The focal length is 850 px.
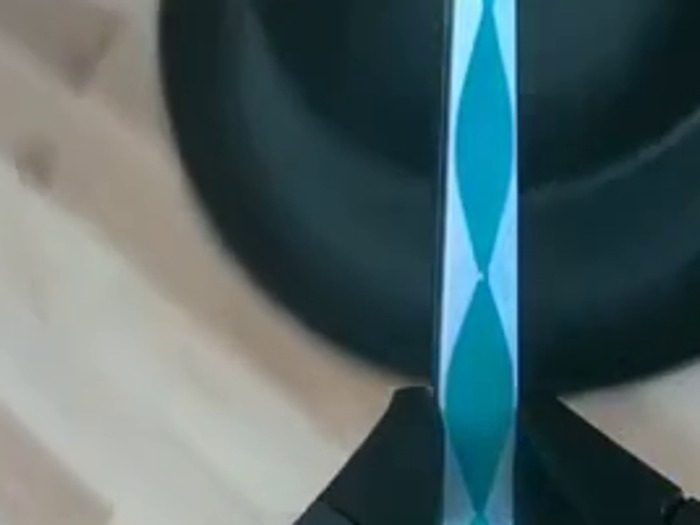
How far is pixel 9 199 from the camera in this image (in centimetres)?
37.4

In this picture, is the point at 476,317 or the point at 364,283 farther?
the point at 364,283

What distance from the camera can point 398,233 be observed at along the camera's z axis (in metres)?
0.313

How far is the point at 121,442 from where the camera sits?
1.158 feet

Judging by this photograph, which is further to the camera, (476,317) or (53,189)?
(53,189)

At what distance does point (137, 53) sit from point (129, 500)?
7.25 inches

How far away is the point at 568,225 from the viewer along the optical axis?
277mm

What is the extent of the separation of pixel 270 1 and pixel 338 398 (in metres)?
0.150

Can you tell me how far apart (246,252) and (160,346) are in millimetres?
69

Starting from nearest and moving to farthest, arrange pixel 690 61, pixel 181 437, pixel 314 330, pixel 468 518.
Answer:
pixel 468 518 < pixel 690 61 < pixel 314 330 < pixel 181 437

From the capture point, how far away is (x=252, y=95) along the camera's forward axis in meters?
0.331

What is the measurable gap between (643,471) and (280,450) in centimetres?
26.7

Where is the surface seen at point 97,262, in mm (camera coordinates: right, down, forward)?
(-104, 0, 358)

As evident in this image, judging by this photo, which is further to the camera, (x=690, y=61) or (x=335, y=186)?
(x=335, y=186)

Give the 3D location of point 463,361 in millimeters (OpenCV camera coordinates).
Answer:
(13, 12, 98)

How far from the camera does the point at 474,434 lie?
0.319 feet

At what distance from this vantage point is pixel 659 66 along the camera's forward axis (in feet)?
0.792

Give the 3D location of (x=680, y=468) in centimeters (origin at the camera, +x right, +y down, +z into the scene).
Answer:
(11.3, 7.1, 28.3)

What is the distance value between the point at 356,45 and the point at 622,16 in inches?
3.35

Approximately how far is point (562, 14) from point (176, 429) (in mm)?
216

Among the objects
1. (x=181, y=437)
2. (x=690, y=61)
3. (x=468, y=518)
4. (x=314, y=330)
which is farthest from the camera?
(x=181, y=437)

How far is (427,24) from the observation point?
0.287 metres

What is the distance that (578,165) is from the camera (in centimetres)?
23.5
